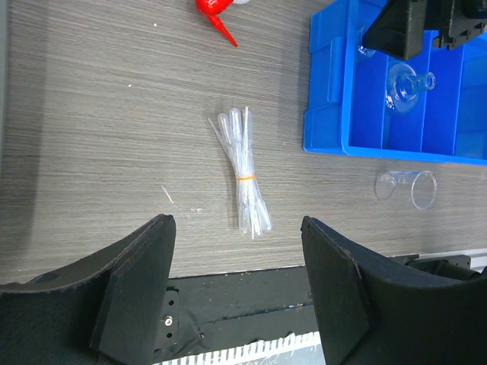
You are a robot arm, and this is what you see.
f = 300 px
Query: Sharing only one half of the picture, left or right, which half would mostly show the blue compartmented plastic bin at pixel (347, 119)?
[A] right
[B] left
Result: A
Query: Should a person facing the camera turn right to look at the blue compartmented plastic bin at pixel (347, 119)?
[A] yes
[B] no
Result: B
